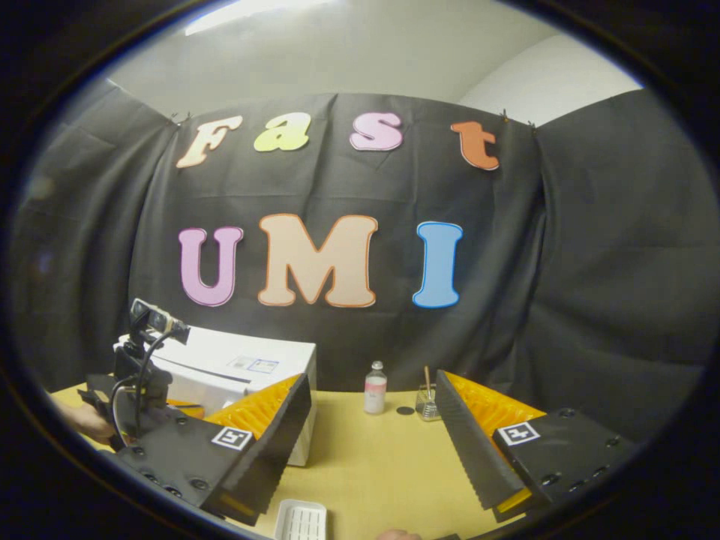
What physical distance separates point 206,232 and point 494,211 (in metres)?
1.011

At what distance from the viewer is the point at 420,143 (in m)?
0.732

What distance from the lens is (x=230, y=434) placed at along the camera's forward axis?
2.41 inches

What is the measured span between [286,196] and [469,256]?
0.639 metres

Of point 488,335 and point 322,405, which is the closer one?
point 322,405

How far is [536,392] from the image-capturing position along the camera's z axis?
57.5 cm

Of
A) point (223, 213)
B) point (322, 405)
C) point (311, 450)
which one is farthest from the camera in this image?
point (223, 213)

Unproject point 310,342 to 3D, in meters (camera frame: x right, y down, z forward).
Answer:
(-0.158, 0.260, 0.723)

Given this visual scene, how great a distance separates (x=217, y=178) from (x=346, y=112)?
575 millimetres

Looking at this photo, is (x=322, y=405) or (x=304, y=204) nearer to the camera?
(x=322, y=405)

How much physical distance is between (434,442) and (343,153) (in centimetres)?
103.1

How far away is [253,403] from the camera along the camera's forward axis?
0.097m

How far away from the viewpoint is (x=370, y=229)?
28.67 inches

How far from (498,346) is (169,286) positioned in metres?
1.248

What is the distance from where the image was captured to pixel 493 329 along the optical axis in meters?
0.730

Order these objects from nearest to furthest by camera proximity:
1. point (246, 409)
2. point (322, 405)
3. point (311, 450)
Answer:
point (246, 409)
point (311, 450)
point (322, 405)

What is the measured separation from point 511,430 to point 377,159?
846mm

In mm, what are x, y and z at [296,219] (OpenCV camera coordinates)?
(-202, -183, 731)

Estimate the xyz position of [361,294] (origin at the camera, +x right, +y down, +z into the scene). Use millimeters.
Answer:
(5, 84, 725)

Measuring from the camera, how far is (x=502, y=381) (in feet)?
2.355

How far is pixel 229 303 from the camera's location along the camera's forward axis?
0.723 metres

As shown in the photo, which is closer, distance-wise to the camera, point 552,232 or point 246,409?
point 246,409

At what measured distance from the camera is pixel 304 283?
2.377 ft
